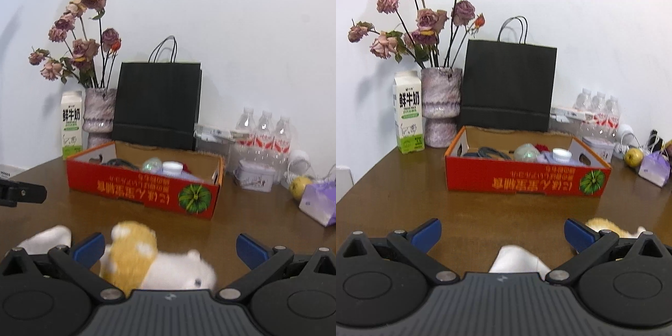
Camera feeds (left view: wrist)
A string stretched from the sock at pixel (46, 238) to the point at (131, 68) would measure 51.9 centimetres.
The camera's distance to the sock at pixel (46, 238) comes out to 23.5 centimetres.
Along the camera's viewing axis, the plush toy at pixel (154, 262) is 17.5 centimetres out.
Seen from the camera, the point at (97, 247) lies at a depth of 11.1 centimetres.
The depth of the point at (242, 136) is 51.3 centimetres.
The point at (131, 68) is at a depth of 56.0 centimetres.
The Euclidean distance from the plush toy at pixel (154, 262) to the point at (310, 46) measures 78.7 centimetres.
